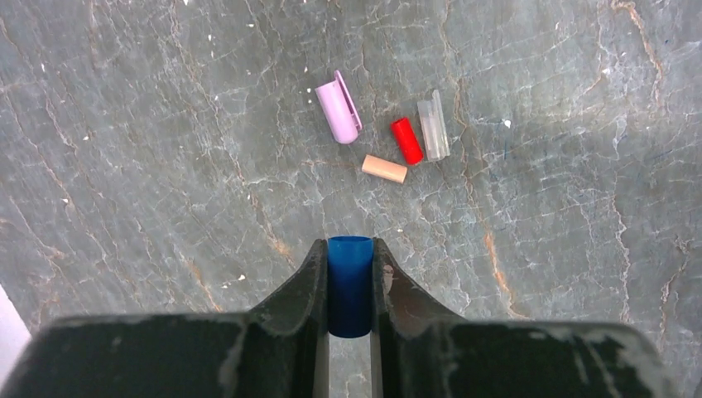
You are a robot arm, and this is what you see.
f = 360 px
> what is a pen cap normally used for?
covering a pen's tip
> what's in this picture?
A dark gripper holds a blue cylindrical piece over a grey, veined stone-look surface with a few small coloured caps or tubes lying on it.
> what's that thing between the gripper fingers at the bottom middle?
It's a dark blue cylindrical piece that looks like a cap.
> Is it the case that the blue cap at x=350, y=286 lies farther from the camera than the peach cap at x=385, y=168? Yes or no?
No
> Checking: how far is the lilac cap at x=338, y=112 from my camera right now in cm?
22.5
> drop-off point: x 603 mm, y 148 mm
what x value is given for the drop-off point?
The drop-off x value is 603 mm.
